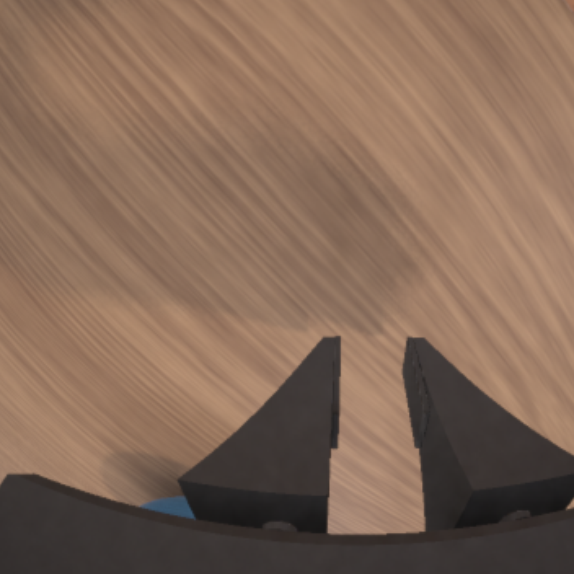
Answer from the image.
Q1. Check which of the spot at pixel (x=188, y=240) and the spot at pixel (x=535, y=155) is farther from the camera.
A1. The spot at pixel (x=188, y=240)

Q2. how far away is the spot at pixel (x=553, y=294) from the camera in this shot
A2. Roughly 10.4 centimeters

Q3. Give me the depth of the spot at pixel (x=219, y=129).
A3. Roughly 9.9 centimeters

Q4. How much depth separates the spot at pixel (x=220, y=201) from the spot at pixel (x=361, y=413)?
A4. Roughly 2.9 centimeters

Q5. Can you tell how far the spot at pixel (x=384, y=4) is from the camera?
A5. Roughly 7.6 centimeters

Q6. need distance the spot at pixel (x=219, y=129) to the spot at pixel (x=220, y=201)
A6. Roughly 2.0 centimeters

Q7. What is the distance between the spot at pixel (x=188, y=240) and the spot at pixel (x=535, y=155), measured point to point?
A7. Roughly 10.2 centimeters

